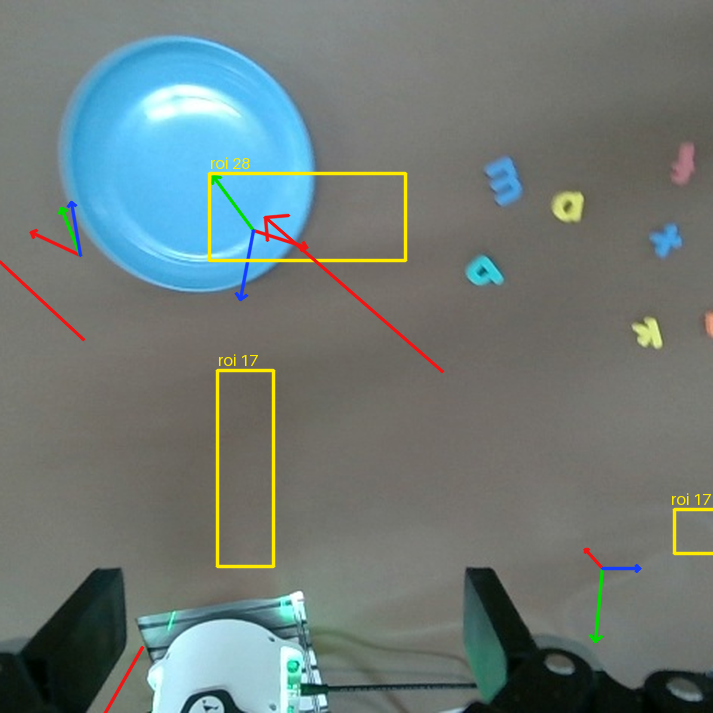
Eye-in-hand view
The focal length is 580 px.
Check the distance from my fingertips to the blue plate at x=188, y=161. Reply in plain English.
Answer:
40.7cm away.
